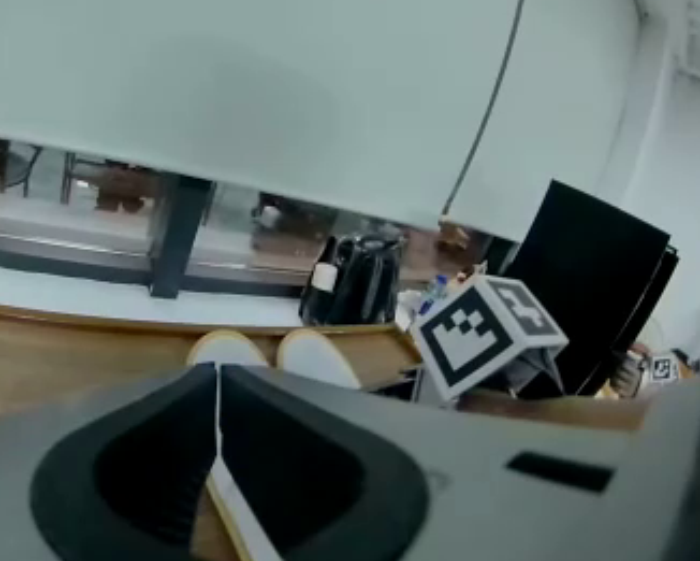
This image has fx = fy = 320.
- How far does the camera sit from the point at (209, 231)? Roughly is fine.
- Close to 42 inches.
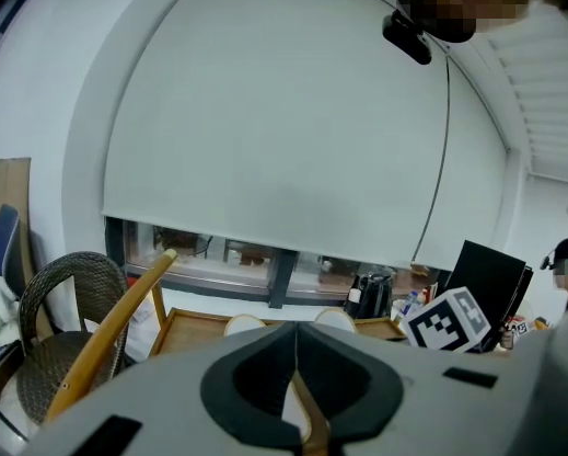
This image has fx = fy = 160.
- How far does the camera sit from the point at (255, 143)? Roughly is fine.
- Close to 24 inches.
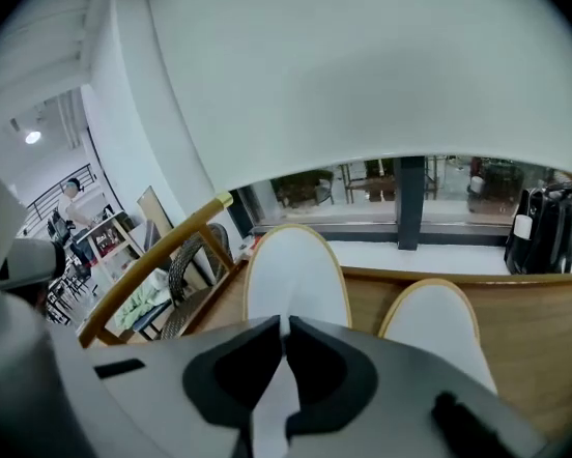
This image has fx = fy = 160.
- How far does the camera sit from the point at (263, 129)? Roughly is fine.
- Close to 20 inches.
